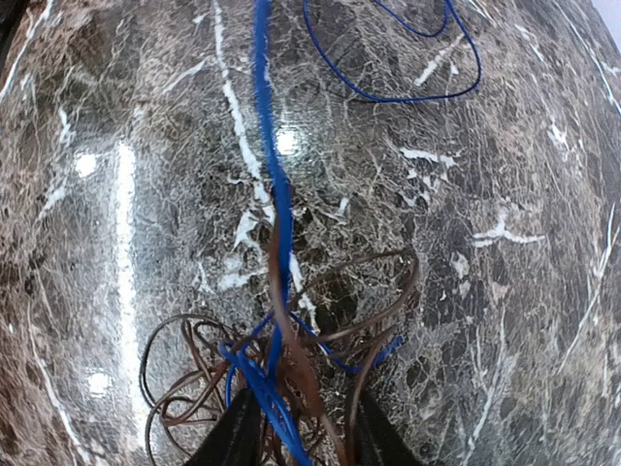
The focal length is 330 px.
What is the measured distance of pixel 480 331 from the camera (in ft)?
0.605

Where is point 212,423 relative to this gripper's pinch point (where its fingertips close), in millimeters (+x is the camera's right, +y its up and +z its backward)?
(-50, -53, -66)

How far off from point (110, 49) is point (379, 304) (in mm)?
244

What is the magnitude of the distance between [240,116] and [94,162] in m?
0.094

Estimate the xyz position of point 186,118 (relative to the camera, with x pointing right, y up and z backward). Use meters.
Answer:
(-0.068, 0.068, -0.181)

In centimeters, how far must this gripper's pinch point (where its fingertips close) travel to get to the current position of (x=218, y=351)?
8.5

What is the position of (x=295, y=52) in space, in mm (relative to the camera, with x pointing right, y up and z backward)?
(-4, 118, -196)

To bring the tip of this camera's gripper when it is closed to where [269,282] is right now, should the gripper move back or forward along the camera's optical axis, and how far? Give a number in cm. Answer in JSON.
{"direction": "forward", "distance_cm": 7.9}

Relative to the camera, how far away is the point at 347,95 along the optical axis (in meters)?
0.195

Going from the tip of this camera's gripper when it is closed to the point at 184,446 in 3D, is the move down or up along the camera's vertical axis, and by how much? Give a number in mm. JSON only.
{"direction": "down", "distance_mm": 69}

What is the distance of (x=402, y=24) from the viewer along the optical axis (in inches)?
8.29

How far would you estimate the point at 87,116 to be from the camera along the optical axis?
0.174 meters

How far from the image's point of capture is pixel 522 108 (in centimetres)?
21.4

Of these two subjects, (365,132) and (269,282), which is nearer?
(269,282)

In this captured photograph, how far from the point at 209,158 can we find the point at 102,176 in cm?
6.7

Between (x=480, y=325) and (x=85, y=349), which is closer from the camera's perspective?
(x=85, y=349)

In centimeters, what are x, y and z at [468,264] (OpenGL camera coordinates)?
(10.4, -1.9, -18.9)

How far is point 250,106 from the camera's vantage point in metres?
0.187

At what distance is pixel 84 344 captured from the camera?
0.156 meters

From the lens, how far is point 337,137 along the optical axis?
0.190 metres

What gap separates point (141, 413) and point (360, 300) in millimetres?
141

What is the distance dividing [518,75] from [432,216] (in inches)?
6.55

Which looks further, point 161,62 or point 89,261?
point 161,62

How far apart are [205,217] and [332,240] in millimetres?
70

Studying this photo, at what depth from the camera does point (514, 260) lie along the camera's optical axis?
0.194 metres
